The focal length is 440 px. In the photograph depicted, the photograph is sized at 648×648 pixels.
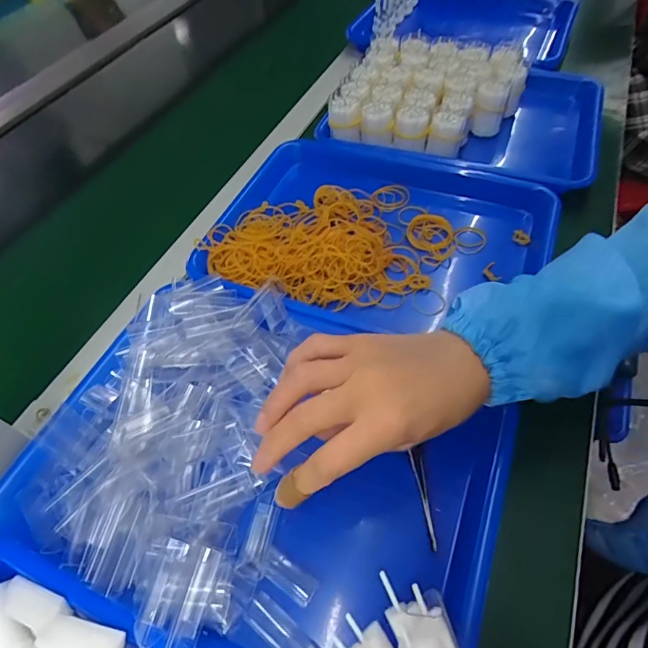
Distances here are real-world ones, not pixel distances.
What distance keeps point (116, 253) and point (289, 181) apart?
0.629 m

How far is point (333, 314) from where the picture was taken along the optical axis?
0.393 metres

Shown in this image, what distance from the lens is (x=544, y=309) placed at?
26.9 centimetres

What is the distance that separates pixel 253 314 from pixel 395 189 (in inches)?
9.66

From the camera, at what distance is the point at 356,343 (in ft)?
0.934

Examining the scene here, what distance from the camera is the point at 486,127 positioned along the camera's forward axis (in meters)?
0.555

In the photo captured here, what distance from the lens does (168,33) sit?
2120 millimetres

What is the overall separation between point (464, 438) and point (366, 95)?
16.42 inches

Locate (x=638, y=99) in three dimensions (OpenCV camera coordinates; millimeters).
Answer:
(600, -429, 841)

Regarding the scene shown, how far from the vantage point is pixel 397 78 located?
0.549 m

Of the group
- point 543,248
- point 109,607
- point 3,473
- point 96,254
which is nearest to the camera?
point 109,607

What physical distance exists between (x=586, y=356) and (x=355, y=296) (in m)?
0.206

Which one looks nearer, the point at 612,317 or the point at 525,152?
the point at 612,317

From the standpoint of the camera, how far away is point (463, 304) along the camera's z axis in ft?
0.993

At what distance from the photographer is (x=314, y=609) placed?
286 mm

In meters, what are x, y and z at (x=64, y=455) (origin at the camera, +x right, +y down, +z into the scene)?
(-0.192, 0.097, 0.328)

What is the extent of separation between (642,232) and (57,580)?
455 mm

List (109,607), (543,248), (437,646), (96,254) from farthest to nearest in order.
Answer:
(96,254), (543,248), (109,607), (437,646)

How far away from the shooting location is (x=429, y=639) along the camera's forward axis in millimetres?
186

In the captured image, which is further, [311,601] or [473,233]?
[473,233]

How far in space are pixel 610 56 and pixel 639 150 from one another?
0.234m

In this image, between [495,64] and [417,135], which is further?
[495,64]

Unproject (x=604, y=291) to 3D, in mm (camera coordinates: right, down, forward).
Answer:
(181, -21, 284)
